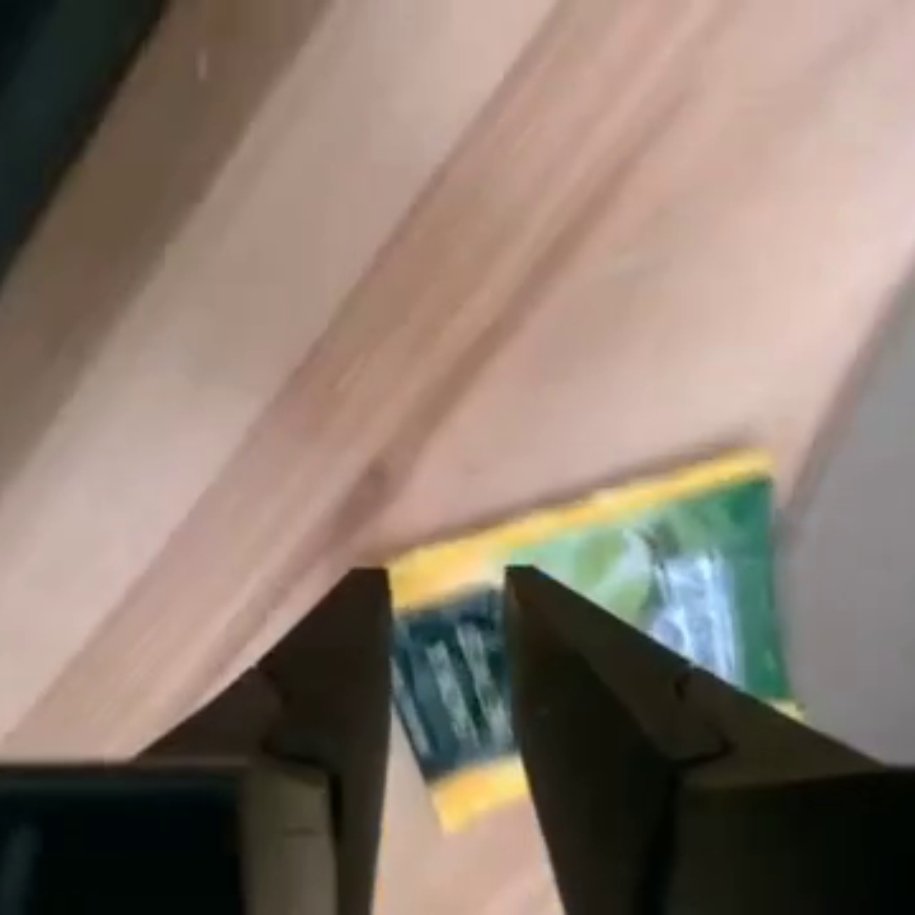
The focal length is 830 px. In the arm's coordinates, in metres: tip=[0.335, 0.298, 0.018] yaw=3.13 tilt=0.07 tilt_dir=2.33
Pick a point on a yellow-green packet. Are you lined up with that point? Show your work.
Yellow-green packet: pixel (654, 545)
Going straight down, the gripper lands at: (427, 509)
Gap right in the picture ≈ 0.040 m
Gap up in the picture ≈ -0.009 m
Picture right, in the arm's axes = (cos(yaw), sin(yaw)) = (cos(3.13), sin(3.13)) = (-1.000, 0.012)
Picture up, in the arm's axes = (-sin(yaw), cos(yaw)) = (-0.012, -1.000)
Move = gap right × picture right + gap up × picture up = 0.040 × (-1.000, 0.012) + (-0.009) × (-0.012, -1.000) = (-0.040, 0.009) m
New position = tip + move = (0.335, 0.298) + (-0.040, 0.009) = (0.295, 0.307) m
Distance to move = √((-0.040)² + 0.009²) = 0.041 m
Lined up (within 0.02 m)? 0.041 ≥ 0.02, so no
